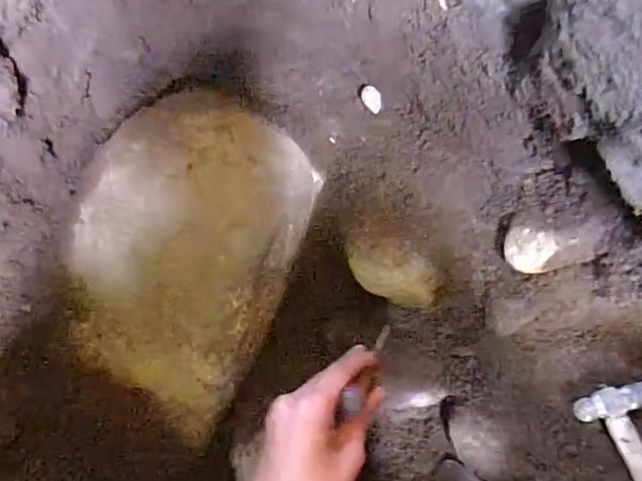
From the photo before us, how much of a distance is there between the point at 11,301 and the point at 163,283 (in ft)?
0.613

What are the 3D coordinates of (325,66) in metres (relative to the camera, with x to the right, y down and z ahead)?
(0.005, -0.199, 0.608)

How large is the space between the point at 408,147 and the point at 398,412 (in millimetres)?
313

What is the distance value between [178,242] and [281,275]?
113 mm

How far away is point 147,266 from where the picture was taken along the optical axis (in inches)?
19.62

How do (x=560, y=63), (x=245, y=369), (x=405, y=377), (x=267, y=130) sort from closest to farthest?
(x=560, y=63)
(x=267, y=130)
(x=245, y=369)
(x=405, y=377)

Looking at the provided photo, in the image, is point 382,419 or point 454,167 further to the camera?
point 382,419

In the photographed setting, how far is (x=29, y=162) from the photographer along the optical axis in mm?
524

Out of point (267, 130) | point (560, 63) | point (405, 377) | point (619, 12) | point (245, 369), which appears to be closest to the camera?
point (619, 12)

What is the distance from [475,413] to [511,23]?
15.48 inches

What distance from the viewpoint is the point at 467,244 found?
0.552 m

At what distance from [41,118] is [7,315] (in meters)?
0.208

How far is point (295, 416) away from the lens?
356mm

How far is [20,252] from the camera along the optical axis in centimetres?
55.5

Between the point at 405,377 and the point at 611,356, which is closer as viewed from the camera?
the point at 611,356

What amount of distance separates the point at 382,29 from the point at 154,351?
402mm

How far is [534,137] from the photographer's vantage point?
20.38 inches

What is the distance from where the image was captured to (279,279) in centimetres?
54.4

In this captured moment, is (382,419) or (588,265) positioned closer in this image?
(588,265)

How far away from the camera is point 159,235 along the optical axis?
48.7 cm

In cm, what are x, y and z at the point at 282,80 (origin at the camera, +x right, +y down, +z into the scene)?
(-4.4, -18.4, 61.0)

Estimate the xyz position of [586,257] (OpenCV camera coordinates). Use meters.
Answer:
(0.251, 0.016, 0.511)

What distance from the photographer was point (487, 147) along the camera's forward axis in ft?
1.793
